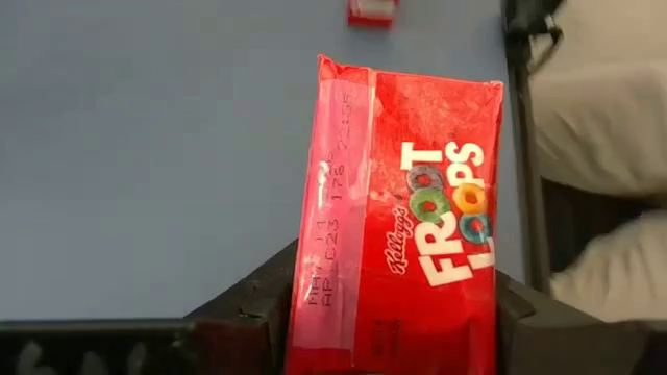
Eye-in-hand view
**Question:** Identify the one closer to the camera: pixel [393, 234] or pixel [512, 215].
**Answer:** pixel [393, 234]

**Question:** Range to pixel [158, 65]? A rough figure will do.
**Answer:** 28 cm

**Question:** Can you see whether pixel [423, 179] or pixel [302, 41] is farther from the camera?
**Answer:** pixel [302, 41]

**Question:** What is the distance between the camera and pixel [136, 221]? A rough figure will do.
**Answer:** 23 cm

